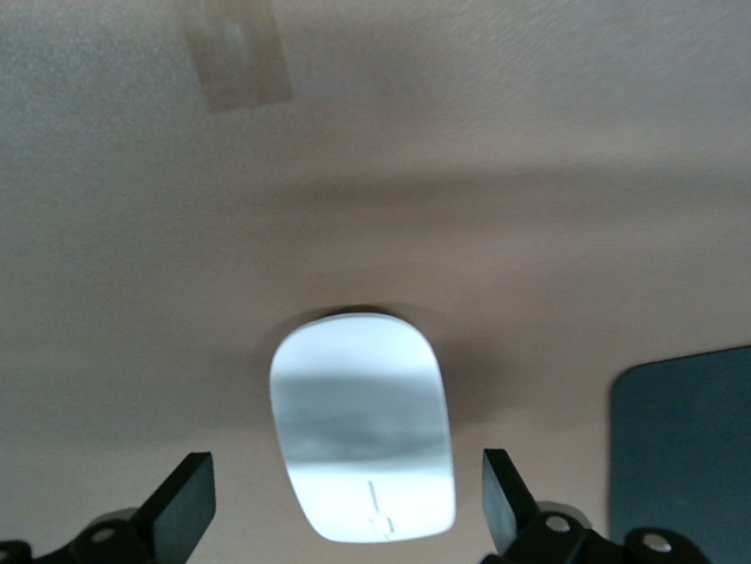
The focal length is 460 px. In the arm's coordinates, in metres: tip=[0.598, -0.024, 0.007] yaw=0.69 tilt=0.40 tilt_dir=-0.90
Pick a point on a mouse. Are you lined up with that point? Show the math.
Mouse: pixel (356, 381)
Going straight down, the gripper lands at: (350, 459)
Error right in the image ≈ 0.003 m
Error up in the image ≈ 0.034 m
Image right, in the arm's axes = (cos(yaw), sin(yaw)) = (cos(0.69), sin(0.69)) = (0.771, 0.637)
Image up, in the arm's axes = (-sin(yaw), cos(yaw)) = (-0.637, 0.771)
Move = error right · image right + error up · image up = 0.003 · (0.771, 0.637) + 0.034 · (-0.637, 0.771) = (-0.019, 0.028) m
Goal = tip + move = (0.598, -0.024) + (-0.019, 0.028) = (0.579, 0.004) m
Distance to move = √((-0.019)² + 0.028²) = 0.034 m
Lined up (within 0.02 m)? 0.034 ≥ 0.02, so no
